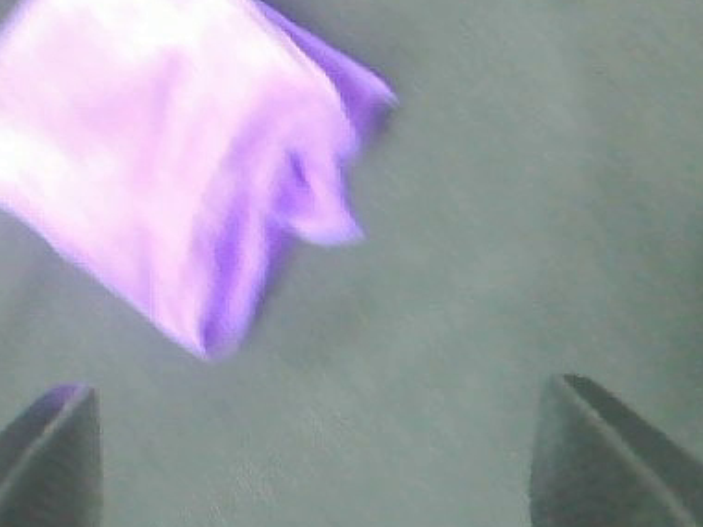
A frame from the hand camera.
<question>Tell me: pixel x=420, y=487 or pixel x=69, y=442, which is nearer the camera?</question>
<answer>pixel x=69, y=442</answer>
<question>Judging from the image, how far is pixel x=69, y=442 from pixel x=61, y=361? Round it.</question>
<answer>31 centimeters</answer>
<question>What is the distance between the camera and pixel x=535, y=36? Round it.</question>
<answer>40 centimeters</answer>
<question>How far are the purple towel near x=154, y=193 and pixel x=535, y=36 from each other? Round it.</question>
<answer>18 centimeters</answer>
<question>I need to know if the purple towel near x=154, y=193 is closer than 76 centimeters to the camera. True or false?</question>
<answer>true</answer>
<question>Estimate how far from the lens pixel x=524, y=274 is. Round it.</question>
<answer>40 centimeters</answer>
